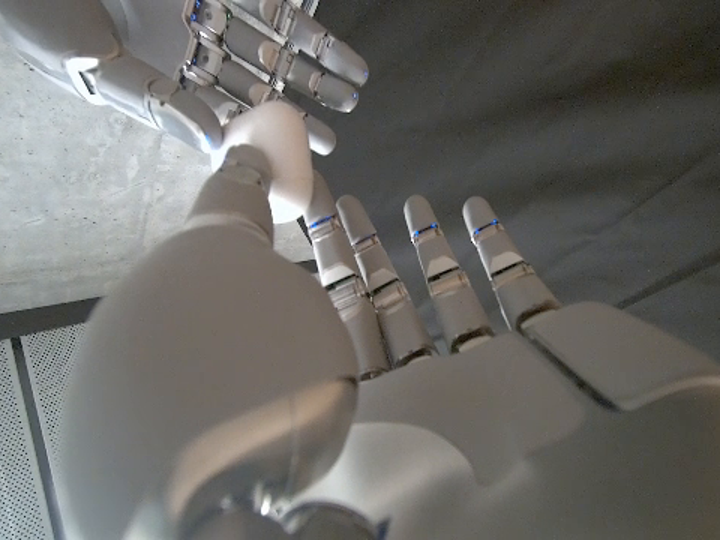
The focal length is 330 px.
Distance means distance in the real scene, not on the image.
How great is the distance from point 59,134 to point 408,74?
28.77 inches

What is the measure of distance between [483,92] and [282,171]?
0.457m

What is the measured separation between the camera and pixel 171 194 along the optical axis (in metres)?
1.019

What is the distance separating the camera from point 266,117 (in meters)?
0.141

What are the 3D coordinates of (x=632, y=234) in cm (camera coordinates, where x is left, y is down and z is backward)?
(-33.3, -4.0, -38.4)

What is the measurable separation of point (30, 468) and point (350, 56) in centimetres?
128.3

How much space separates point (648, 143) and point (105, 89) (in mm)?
487

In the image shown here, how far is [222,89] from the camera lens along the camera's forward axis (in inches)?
8.53

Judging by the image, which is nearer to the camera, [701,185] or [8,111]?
[701,185]

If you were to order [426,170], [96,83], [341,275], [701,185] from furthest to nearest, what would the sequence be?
[426,170], [701,185], [96,83], [341,275]

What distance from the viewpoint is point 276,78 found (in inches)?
8.50

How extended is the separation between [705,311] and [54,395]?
1.472 m

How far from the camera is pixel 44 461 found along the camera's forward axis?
953 mm

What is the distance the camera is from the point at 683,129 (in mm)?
337

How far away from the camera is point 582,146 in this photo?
0.406 m

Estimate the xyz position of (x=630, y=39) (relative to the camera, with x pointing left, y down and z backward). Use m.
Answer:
(-0.302, -0.236, -0.356)

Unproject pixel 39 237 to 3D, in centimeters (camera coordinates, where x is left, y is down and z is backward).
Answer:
(81.4, -7.5, -92.1)

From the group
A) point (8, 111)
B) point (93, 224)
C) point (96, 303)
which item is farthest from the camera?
point (96, 303)

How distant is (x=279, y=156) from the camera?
0.134 meters

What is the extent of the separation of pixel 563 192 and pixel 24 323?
1.453 meters

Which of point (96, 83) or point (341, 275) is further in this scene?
point (96, 83)

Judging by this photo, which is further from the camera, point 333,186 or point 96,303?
point 96,303

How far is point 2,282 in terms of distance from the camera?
3.199ft
